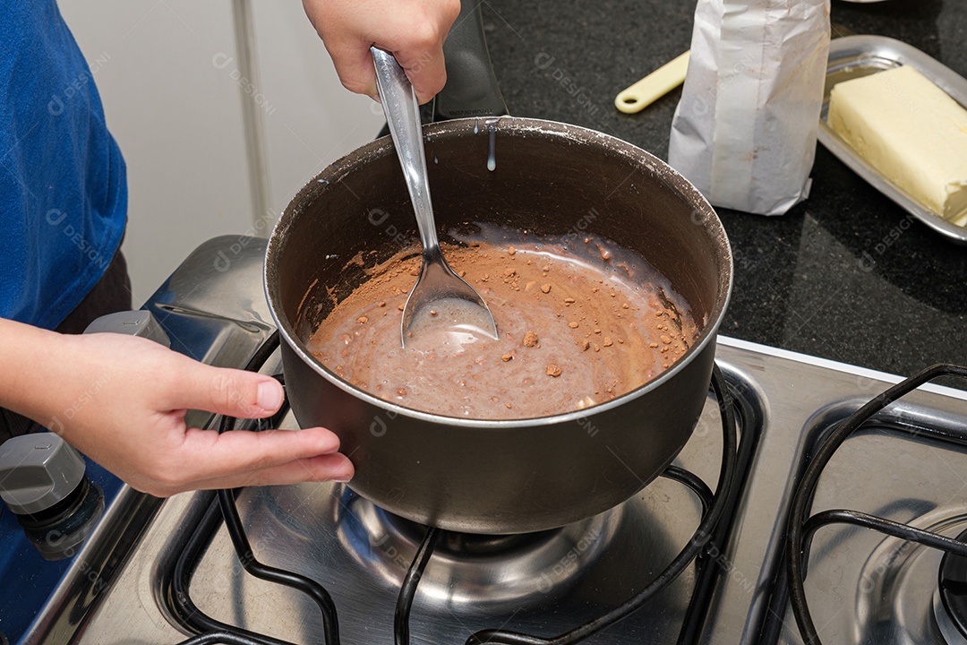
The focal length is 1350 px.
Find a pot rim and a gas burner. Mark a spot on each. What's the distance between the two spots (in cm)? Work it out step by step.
Pot rim: at (502, 124), depth ~ 62.1 cm
Gas burner: at (474, 554), depth ~ 59.3 cm
Difference in the image plane ~ 19.4 cm
Depth difference = 62.1 - 59.3 = 2.8 cm
Total distance = sqrt(difference in the image plane**2 + depth difference**2) = sqrt(19.4**2 + 2.8**2) = 19.6 cm
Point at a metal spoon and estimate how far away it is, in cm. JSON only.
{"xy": [434, 277], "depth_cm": 63.6}
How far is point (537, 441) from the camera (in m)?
0.499
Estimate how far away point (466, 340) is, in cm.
63.4
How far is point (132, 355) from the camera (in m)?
0.529
